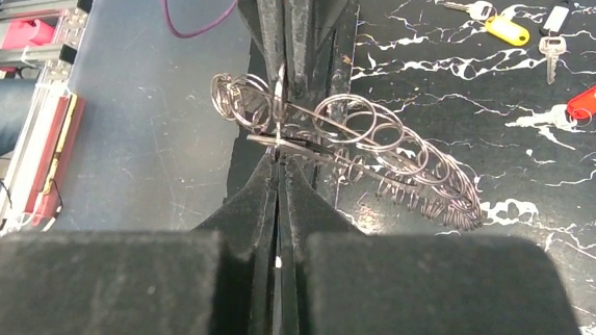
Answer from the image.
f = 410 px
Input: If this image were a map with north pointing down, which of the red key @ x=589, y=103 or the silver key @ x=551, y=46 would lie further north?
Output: the red key
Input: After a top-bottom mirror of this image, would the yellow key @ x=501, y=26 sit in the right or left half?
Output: right
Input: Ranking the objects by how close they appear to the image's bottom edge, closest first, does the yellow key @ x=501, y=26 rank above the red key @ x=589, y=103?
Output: no
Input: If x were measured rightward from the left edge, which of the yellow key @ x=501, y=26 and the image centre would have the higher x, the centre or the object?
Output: the object
